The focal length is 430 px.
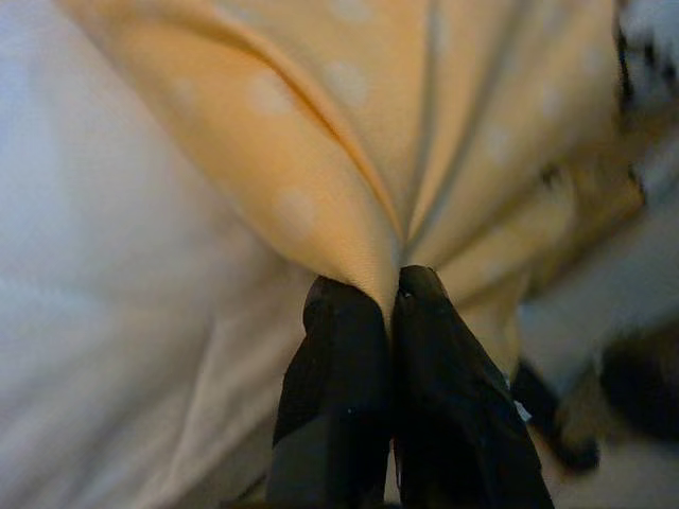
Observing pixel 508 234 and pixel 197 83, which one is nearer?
pixel 197 83

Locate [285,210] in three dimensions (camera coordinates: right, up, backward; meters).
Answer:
(-0.010, 0.008, -0.077)

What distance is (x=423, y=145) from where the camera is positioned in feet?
0.307

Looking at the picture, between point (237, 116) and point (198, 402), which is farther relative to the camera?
point (198, 402)

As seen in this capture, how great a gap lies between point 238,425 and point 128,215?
0.349 ft

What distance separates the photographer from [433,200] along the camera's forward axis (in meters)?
0.098

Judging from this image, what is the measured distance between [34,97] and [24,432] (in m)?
0.120

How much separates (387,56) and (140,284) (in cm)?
11.6

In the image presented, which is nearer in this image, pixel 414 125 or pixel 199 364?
pixel 414 125

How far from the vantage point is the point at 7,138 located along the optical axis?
15.3cm

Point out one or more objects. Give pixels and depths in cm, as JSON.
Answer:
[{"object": "yellow quilt", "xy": [423, 126], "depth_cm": 9.3}]

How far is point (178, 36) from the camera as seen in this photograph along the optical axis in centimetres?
8.9

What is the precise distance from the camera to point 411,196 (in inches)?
3.61

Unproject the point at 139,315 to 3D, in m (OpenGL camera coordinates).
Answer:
(-0.074, -0.022, -0.157)

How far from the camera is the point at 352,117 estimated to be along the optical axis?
8.2cm

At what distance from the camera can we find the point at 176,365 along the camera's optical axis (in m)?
0.171

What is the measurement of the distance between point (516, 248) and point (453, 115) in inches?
2.24

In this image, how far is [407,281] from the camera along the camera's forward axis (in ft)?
0.249
